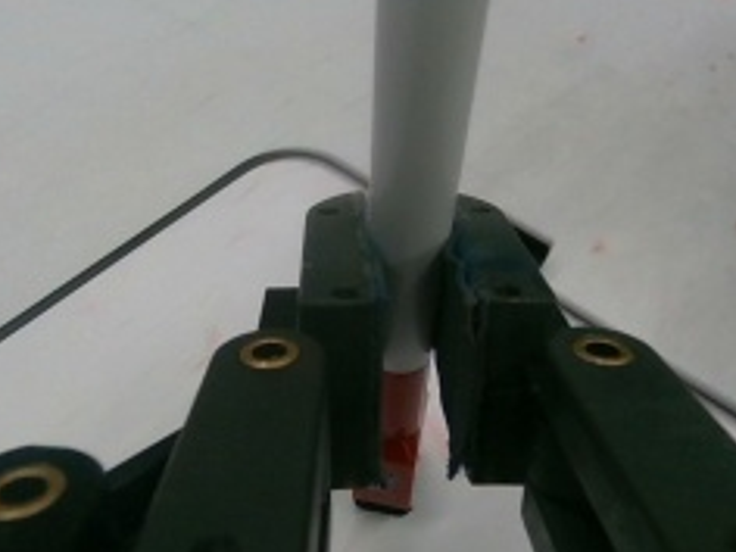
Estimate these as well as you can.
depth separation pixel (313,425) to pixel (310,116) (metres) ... 0.149
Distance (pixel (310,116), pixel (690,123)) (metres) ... 0.122
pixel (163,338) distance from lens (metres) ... 0.154
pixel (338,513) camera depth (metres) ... 0.130
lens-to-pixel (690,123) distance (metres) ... 0.219
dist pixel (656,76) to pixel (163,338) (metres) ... 0.186
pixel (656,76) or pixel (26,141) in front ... pixel (26,141)
